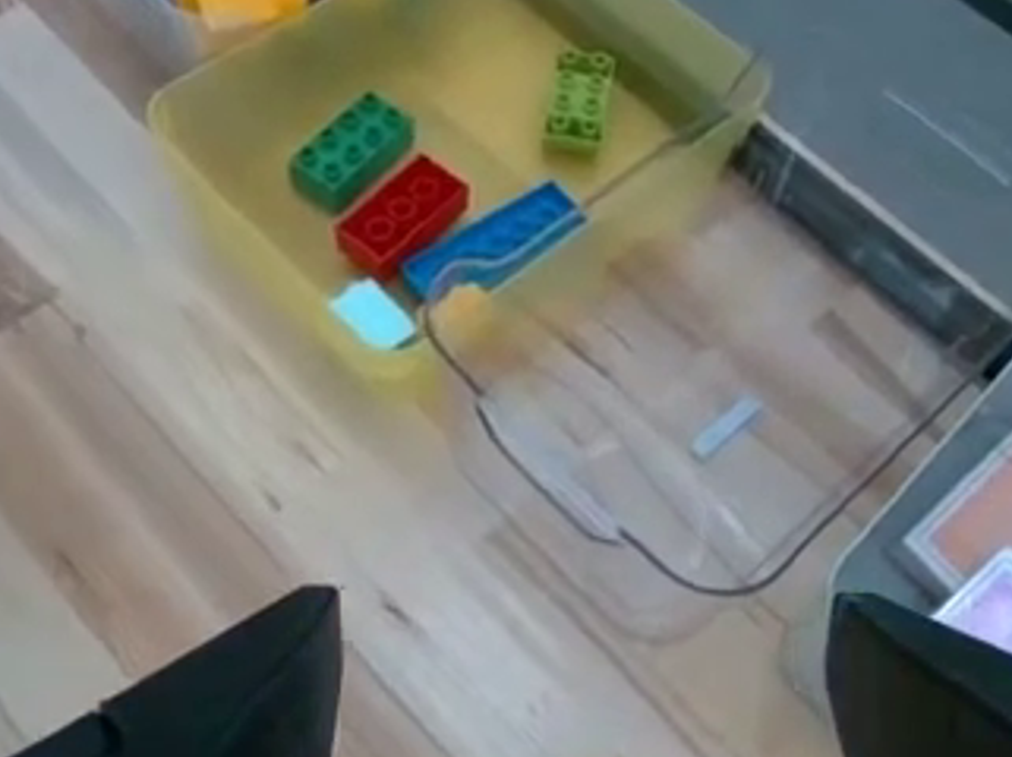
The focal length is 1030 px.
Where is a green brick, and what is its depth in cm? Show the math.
Location: (360, 146)
Edge pixels: (307, 193), (398, 111)
Span in the image = √((398 − 307)² + (193 − 111)²) = 122 px
True span ≈ 6.6 cm
Depth = focal length × true span ÷ span in the image = 1030 × 6.6 ÷ 122 = 55.7 cm
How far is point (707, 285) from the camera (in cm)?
53.0
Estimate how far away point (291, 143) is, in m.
0.541
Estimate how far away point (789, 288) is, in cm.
53.2
